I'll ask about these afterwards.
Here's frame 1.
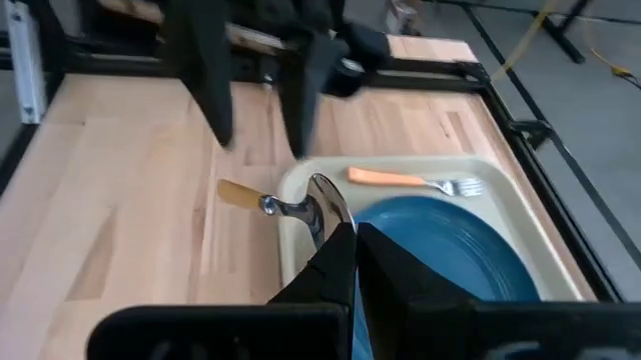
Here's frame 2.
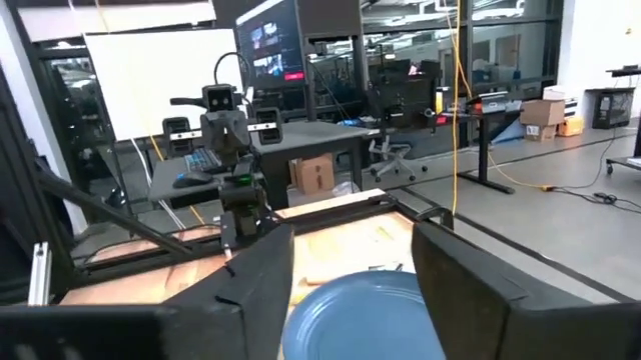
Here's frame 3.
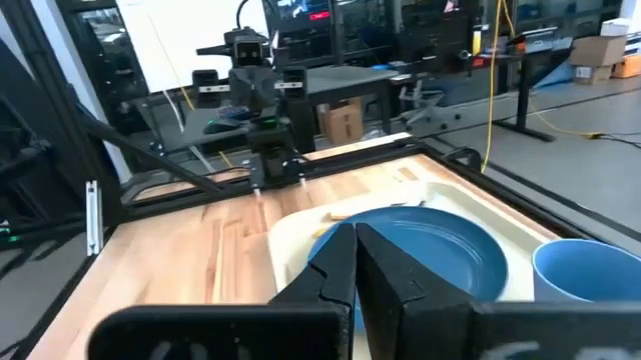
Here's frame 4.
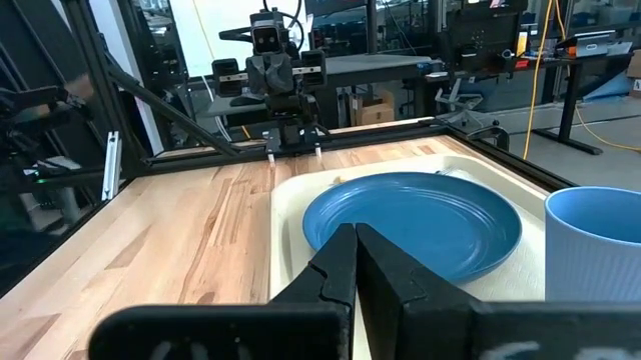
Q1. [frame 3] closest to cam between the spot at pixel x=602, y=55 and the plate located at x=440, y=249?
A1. I'd say the plate located at x=440, y=249.

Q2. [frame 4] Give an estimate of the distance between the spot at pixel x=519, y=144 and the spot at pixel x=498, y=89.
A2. Around 33.0 inches, point to point.

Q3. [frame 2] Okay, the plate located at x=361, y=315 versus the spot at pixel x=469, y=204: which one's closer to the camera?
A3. It's the plate located at x=361, y=315.

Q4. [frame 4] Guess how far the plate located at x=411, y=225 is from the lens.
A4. Around 16.7 inches.

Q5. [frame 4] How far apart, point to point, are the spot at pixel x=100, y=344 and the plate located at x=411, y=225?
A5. It's about 16.3 inches.

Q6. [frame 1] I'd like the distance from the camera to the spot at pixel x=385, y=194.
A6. About 18.2 inches from the camera.

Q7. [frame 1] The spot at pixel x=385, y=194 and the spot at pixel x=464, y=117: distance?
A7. Around 10.1 inches.

